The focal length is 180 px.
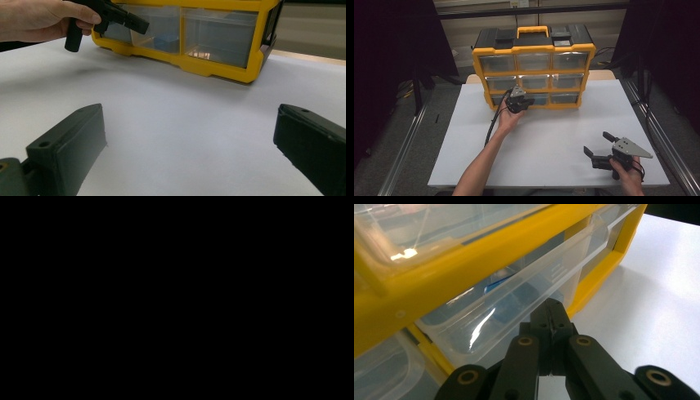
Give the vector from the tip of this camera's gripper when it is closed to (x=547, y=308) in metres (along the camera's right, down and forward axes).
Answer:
(0.002, -0.004, -0.018)

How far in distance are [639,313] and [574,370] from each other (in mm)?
168

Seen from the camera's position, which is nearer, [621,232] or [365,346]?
[365,346]

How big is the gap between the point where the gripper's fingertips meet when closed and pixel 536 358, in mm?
53

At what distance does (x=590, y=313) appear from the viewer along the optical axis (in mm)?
196

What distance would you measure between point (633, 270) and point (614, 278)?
0.039m

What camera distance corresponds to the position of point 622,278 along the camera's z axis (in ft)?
0.777

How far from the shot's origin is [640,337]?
17.6 centimetres

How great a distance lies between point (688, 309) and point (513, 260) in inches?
8.99

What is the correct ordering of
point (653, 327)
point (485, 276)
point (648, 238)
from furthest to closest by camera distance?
point (648, 238), point (653, 327), point (485, 276)

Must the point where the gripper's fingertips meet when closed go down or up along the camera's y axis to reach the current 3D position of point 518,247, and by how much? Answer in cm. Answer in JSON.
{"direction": "up", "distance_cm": 3.1}

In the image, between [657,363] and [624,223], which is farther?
[624,223]

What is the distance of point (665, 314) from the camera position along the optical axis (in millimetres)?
196

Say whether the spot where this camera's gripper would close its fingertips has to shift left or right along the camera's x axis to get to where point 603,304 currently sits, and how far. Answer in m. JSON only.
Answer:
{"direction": "right", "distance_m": 0.079}

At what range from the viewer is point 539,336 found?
8.0cm

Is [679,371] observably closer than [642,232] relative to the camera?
Yes

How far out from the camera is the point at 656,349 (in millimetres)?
167

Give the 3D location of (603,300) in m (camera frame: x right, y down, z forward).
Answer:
(0.090, -0.002, 0.209)

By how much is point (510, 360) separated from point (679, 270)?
300mm

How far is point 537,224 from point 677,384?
0.256 ft

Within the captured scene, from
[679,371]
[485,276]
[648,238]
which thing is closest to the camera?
[485,276]

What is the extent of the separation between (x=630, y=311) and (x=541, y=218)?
0.167 metres

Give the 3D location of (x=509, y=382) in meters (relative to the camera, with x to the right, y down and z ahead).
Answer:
(-0.005, 0.024, 0.052)

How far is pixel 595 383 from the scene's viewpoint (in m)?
0.051

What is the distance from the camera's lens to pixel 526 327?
0.087m

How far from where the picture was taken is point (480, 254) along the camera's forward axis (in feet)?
0.209

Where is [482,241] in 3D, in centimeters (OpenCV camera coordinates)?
(-1.7, -2.3, 6.7)
